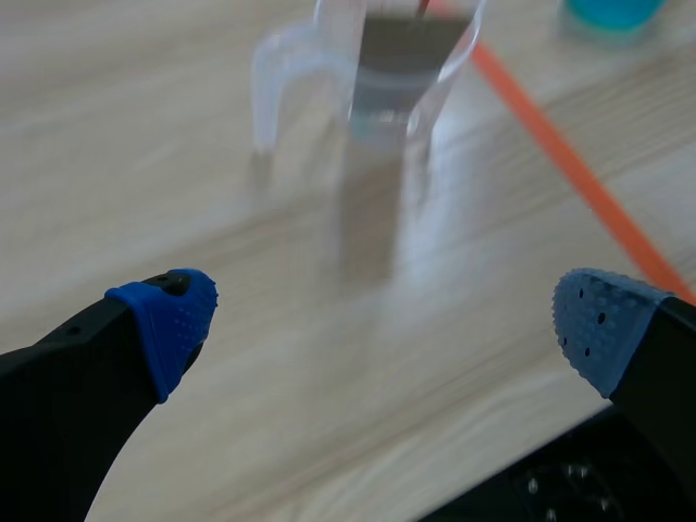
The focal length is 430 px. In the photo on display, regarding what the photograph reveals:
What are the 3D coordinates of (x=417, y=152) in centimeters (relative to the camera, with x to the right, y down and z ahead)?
(4.6, -8.2, 30.1)

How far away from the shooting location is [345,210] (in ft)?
0.930

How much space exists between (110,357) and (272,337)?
0.176 meters

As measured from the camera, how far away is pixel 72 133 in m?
0.302

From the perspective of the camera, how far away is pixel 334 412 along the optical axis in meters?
0.237

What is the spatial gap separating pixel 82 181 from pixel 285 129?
0.143 meters

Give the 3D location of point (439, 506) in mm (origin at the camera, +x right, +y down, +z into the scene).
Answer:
(48, 128, 230)

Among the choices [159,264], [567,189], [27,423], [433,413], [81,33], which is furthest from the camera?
[81,33]

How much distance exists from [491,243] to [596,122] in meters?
0.135

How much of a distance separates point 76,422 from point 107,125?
0.977ft

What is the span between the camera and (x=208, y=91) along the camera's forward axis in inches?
12.52

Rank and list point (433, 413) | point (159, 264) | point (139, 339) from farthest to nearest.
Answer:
1. point (159, 264)
2. point (433, 413)
3. point (139, 339)

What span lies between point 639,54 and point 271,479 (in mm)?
410

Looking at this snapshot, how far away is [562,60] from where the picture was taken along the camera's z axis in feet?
1.101

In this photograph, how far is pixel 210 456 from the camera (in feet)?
0.747

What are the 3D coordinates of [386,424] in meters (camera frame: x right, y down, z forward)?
(0.019, 0.086, 0.235)

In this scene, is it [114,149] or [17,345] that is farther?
[114,149]

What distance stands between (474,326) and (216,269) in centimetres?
16.2

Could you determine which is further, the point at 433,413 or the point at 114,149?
the point at 114,149

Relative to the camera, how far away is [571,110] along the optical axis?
0.317 m

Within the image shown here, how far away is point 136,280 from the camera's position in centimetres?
26.3

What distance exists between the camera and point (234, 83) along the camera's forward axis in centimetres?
32.1
